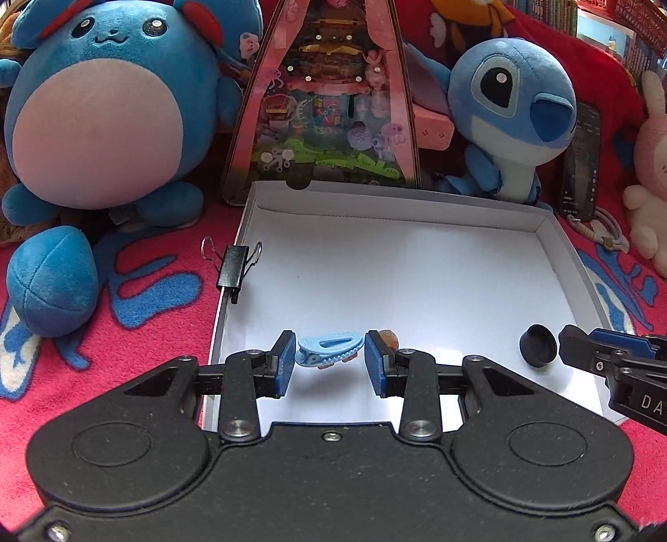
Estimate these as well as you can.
Now determine: point x=449, y=203 or point x=244, y=75, which is farther from the camera?
point x=449, y=203

Please determine whether point x=498, y=241 is closer to the camera than point x=165, y=76.
no

How far is point x=244, y=75 to point x=535, y=358 (centimeters)? Roughly is fine. Just the number.
31

